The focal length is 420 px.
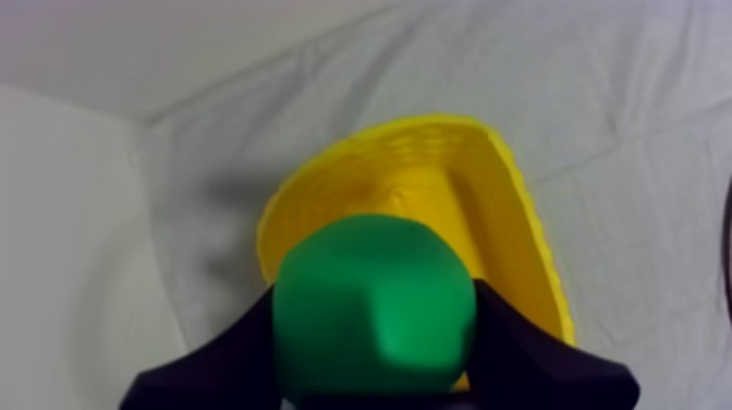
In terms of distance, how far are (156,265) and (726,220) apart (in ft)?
2.077

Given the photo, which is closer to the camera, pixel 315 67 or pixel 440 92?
pixel 440 92

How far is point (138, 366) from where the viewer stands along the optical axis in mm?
383

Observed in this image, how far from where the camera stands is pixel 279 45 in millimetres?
427

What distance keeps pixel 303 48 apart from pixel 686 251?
449 millimetres

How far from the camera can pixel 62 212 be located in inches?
13.72

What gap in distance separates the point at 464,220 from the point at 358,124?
0.458 ft

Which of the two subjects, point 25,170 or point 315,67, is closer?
point 25,170

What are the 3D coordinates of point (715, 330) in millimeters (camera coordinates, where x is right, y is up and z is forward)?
(346, -121, 297)

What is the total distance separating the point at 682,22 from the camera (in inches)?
12.64

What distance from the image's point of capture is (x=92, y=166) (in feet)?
1.328

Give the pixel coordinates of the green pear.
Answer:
[376,306]

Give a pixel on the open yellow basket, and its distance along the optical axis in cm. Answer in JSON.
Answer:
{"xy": [513, 207], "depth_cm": 27.8}

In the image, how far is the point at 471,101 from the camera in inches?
15.14

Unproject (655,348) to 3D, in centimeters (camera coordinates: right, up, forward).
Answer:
(27.7, -13.4, 31.7)

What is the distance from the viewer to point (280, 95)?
43.9 cm

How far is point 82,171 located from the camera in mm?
388

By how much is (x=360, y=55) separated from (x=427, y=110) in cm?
9.5
